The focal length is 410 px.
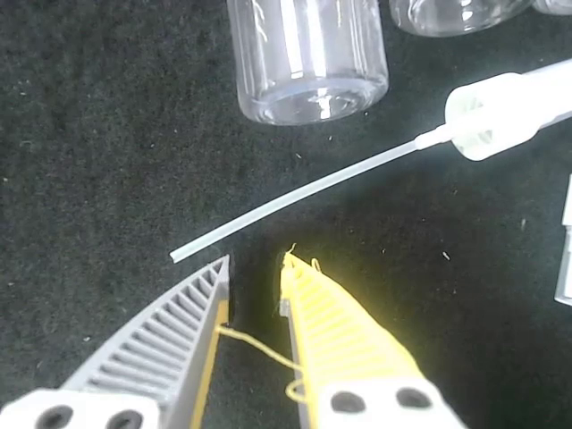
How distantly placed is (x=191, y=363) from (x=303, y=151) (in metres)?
0.075

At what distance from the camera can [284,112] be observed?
0.119 meters

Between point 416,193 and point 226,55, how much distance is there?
0.078 meters

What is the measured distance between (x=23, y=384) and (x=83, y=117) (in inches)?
3.51

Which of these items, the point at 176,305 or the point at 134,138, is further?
the point at 134,138

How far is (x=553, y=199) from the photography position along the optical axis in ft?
0.438

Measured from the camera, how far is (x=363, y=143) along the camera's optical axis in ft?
0.440

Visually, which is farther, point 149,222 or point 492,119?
point 149,222

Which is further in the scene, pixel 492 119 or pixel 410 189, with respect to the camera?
pixel 410 189

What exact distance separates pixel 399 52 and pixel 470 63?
2.4 centimetres

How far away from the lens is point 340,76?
102mm

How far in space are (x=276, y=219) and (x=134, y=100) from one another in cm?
6.2

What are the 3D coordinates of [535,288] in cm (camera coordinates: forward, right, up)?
(13.2, 8.4, -2.5)

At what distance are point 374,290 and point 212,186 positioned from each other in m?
0.063

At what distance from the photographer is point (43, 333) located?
0.132 meters

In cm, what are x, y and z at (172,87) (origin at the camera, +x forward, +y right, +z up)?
(13.6, -3.4, 4.1)

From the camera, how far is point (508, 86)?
4.37 inches

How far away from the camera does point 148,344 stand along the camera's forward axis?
0.089 m

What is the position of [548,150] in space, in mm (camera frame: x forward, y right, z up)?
(134, 90, 19)

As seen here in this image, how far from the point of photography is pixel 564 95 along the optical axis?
0.113m

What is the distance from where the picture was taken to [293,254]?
5.22 inches
